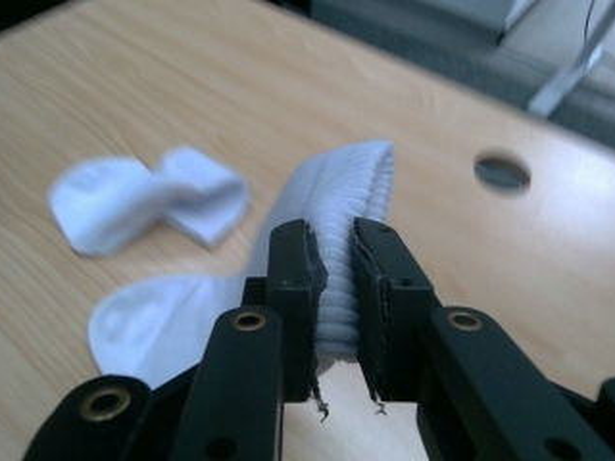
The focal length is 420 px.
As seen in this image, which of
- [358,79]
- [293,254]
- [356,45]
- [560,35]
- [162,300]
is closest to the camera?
[293,254]

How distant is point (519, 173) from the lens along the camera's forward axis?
0.381 meters

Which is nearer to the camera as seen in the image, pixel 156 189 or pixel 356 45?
pixel 156 189

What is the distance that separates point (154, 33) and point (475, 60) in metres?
1.189

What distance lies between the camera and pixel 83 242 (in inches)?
12.20

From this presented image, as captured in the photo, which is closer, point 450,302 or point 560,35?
point 450,302

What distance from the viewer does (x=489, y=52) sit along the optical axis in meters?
1.389

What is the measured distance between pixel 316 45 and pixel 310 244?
43.1cm

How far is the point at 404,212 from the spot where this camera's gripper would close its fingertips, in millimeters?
247

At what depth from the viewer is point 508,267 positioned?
321 millimetres

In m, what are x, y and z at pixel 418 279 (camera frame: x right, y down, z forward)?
(0.021, 0.009, 0.080)

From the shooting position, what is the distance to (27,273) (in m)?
0.305

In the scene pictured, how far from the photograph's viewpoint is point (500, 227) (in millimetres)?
341

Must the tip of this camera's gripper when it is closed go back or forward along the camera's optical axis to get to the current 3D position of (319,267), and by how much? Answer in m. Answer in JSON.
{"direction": "back", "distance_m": 0.019}

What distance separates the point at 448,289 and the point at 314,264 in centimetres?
24.3

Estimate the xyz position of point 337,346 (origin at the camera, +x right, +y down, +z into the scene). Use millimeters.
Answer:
(6, 24, 88)

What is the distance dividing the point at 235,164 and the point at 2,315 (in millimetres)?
210

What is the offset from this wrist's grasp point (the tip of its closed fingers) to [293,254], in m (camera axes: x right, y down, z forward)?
(-0.008, -0.001, -0.023)

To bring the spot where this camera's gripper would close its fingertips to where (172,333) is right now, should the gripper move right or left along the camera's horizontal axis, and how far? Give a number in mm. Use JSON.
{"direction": "left", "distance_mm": 98}

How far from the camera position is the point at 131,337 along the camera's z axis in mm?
280

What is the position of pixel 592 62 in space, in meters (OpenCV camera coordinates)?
(0.893, -0.528, 1.331)

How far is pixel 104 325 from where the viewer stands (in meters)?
0.285

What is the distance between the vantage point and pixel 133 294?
297 millimetres

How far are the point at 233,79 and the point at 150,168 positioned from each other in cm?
14.0

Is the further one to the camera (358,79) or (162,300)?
(358,79)

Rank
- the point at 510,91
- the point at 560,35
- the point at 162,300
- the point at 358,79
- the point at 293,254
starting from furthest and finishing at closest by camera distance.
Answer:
1. the point at 560,35
2. the point at 510,91
3. the point at 358,79
4. the point at 162,300
5. the point at 293,254

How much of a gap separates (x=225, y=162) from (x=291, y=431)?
22.8cm
